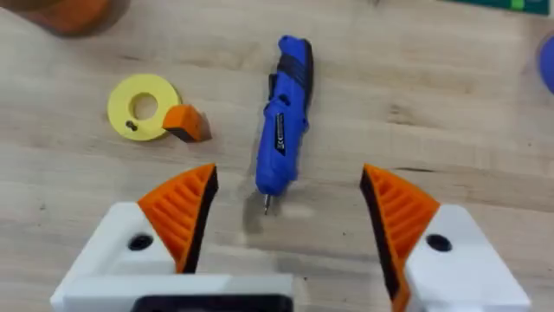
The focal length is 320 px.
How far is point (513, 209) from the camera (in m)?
0.406
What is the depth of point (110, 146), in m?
0.406
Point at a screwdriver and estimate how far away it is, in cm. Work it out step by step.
Pixel: (291, 81)
Edge pixels: (274, 196), (297, 38)
Apparent span = √((297 − 274)² + (196 − 38)²) = 160 px
True span ≈ 19.9 cm
Depth = focal length × true span ÷ apparent span = 320 × 19.9 ÷ 160 = 39.8 cm
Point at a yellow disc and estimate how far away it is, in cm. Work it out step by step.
Pixel: (141, 85)
Edge pixels: (126, 137), (157, 75)
Apparent span = √((157 − 126)² + (137 − 75)²) = 69 px
True span ≈ 8.7 cm
Depth = focal length × true span ÷ apparent span = 320 × 8.7 ÷ 69 = 40.3 cm
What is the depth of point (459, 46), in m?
0.442
